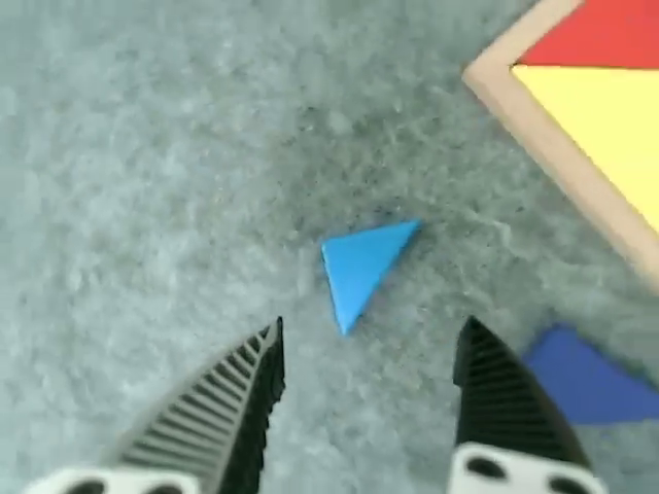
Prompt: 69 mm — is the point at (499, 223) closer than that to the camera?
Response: No.

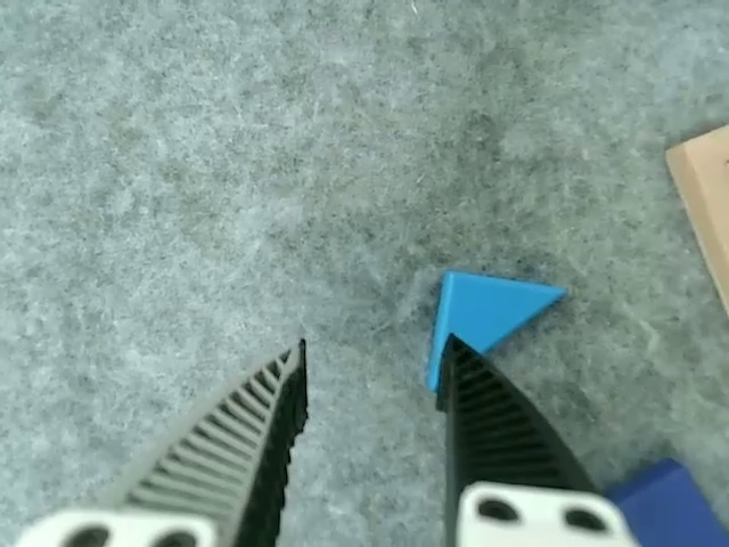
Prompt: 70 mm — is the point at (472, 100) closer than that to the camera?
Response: No.

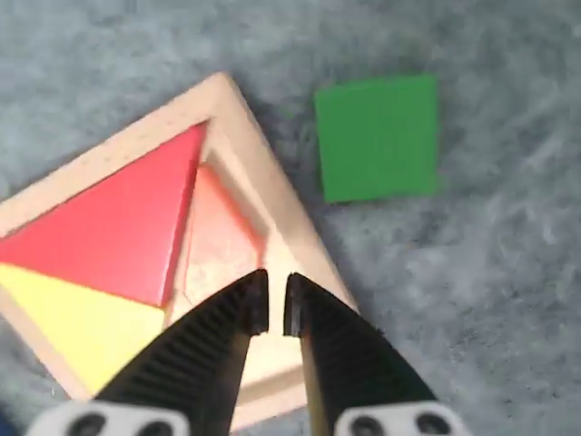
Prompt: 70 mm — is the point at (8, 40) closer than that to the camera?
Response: No.

